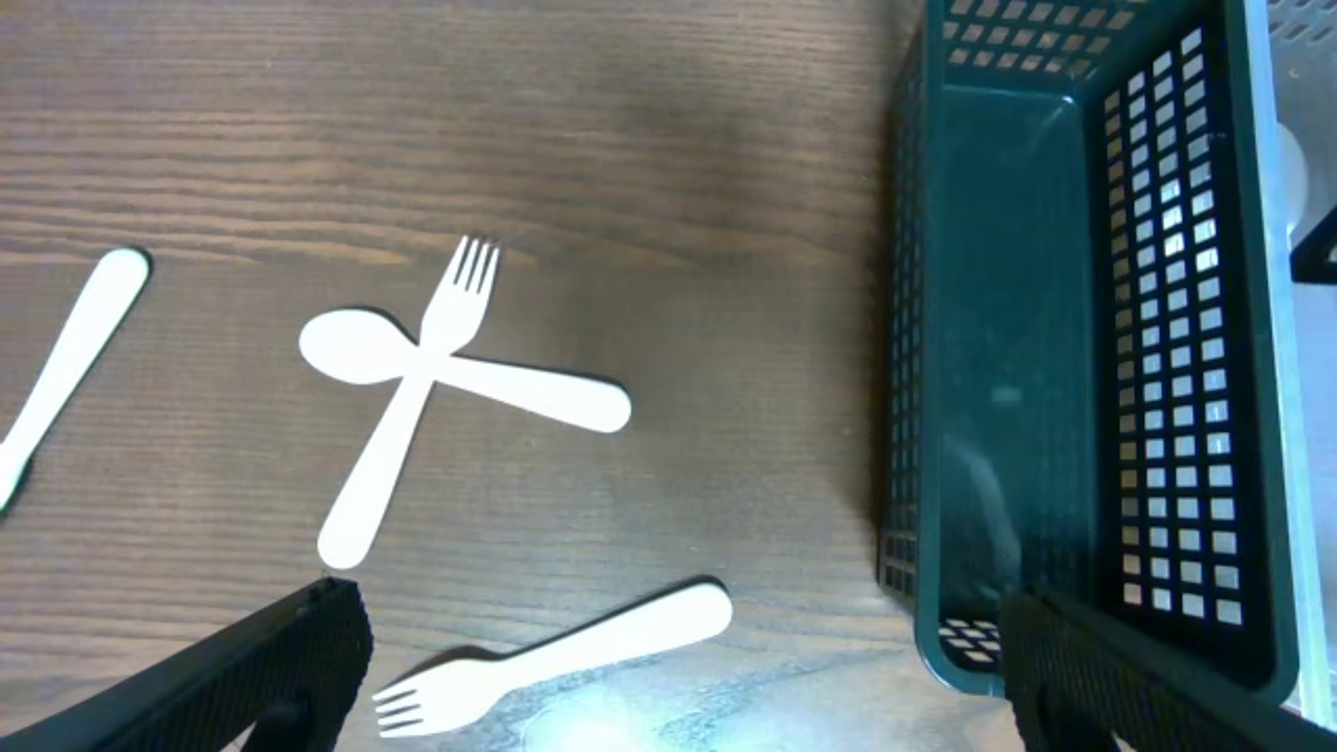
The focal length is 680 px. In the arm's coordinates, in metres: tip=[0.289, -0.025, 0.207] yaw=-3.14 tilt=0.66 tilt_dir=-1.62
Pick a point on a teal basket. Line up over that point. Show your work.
Teal basket: pixel (1083, 477)
Going straight down, the gripper lands at: (650, 550)
Gap right in the picture ≈ 0.204 m
Gap up in the picture ≈ 0.034 m
Picture right, in the arm's axes = (cos(yaw), sin(yaw)) = (cos(-3.14), sin(-3.14)) = (-1.000, -0.002)
Picture up, in the arm's axes = (-sin(yaw), cos(yaw)) = (0.002, -1.000)
Move = gap right × picture right + gap up × picture up = 0.204 × (-1.000, -0.002) + 0.034 × (0.002, -1.000) = (-0.204, -0.034) m
Goal = tip + move = (0.289, -0.025) + (-0.204, -0.034) = (0.085, -0.059) m
Length of the move = √((-0.204)² + (-0.034)²) = 0.207 m
Lined up before moving (within 0.02 m)? 0.207 ≥ 0.02, so no
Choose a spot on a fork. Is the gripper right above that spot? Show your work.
Fork: pixel (448, 696)
Going straight down, the gripper lands at: (650, 550)
Gap right in the picture ≈ -0.087 m
Gap up in the picture ≈ -0.063 m
Picture right, in the arm's axes = (cos(yaw), sin(yaw)) = (cos(-3.14), sin(-3.14)) = (-1.000, -0.002)
Picture up, in the arm's axes = (-sin(yaw), cos(yaw)) = (0.002, -1.000)
Move = gap right × picture right + gap up × picture up = -0.087 × (-1.000, -0.002) + (-0.063) × (0.002, -1.000) = (0.087, 0.063) m
Goal = tip + move = (0.289, -0.025) + (0.087, 0.063) = (0.376, 0.038) m
Length of the move = √(0.087² + 0.063²) = 0.107 m
Lined up (within 0.02 m)? 0.107 ≥ 0.02, so no
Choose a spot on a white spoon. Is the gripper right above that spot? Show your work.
White spoon: pixel (356, 345)
Going straight down, the gripper lands at: (650, 550)
Gap right in the picture ≈ -0.141 m
Gap up in the picture ≈ 0.092 m
Picture right, in the arm's axes = (cos(yaw), sin(yaw)) = (cos(-3.14), sin(-3.14)) = (-1.000, -0.002)
Picture up, in the arm's axes = (-sin(yaw), cos(yaw)) = (0.002, -1.000)
Move = gap right × picture right + gap up × picture up = -0.141 × (-1.000, -0.002) + 0.092 × (0.002, -1.000) = (0.141, -0.092) m
Goal = tip + move = (0.289, -0.025) + (0.141, -0.092) = (0.430, -0.117) m
Length of the move = √(0.141² + (-0.092)²) = 0.168 m
Lined up (within 0.02 m)? 0.168 ≥ 0.02, so no
